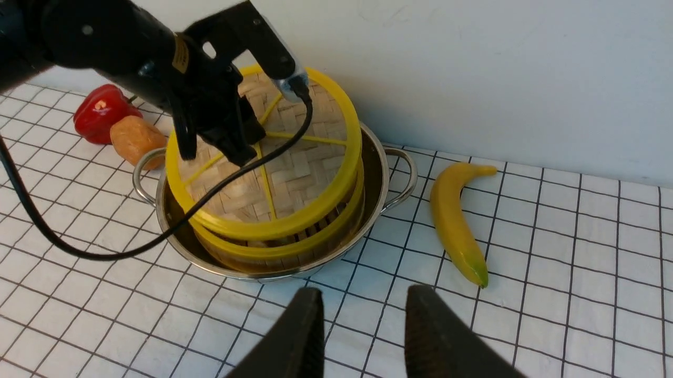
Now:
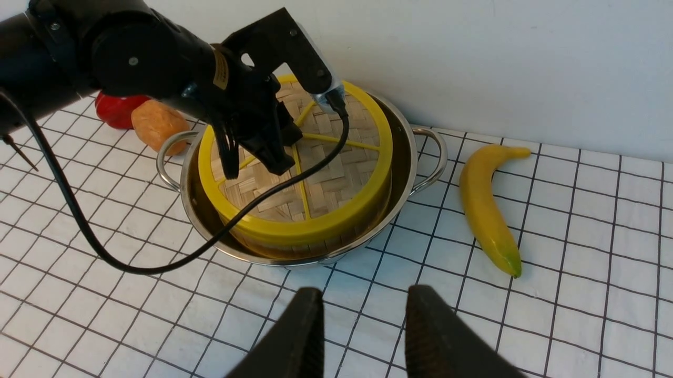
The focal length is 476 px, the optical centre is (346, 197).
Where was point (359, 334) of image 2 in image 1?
[333, 343]
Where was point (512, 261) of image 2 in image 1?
[479, 271]
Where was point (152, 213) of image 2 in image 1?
[128, 226]
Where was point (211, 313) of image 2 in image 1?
[185, 324]
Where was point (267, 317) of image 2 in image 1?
[242, 327]
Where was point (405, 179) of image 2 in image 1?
[378, 192]
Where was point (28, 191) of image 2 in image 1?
[4, 204]
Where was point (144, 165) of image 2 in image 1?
[121, 179]
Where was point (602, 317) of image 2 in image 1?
[565, 325]
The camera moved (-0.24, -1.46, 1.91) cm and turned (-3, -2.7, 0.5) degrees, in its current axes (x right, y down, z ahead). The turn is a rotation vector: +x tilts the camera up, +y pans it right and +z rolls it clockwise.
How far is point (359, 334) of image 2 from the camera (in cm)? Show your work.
In image 1: (333, 343)
Lens distortion: small
Without the rotation = (333, 343) rotated by (3, 2.7, -0.5) degrees = (357, 316)
Shift in y = 316 - 334 = -18 px
Pixels from centre = 316 - 197 = 119 px
Depth = (focal length * move down - pixels from centre * move ahead) / shift = (476 * (-1.46) - 119 * 1.91) / (-18) = (-694.96 - 227.29) / (-18) = -922.25 / (-18) = 51.2 cm
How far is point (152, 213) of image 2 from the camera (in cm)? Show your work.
In image 1: (128, 226)
Lens distortion: small
Without the rotation = (128, 226) rotated by (3, 2.7, -0.5) degrees = (155, 202)
Shift in y = 202 - 213 = -11 px
Pixels from centre = 202 - 197 = 5 px
Depth = (focal length * move down - pixels from centre * move ahead) / shift = (476 * (-1.46) - 5 * 1.91) / (-11) = (-694.96 - 9.55) / (-11) = -704.51 / (-11) = 64.0 cm
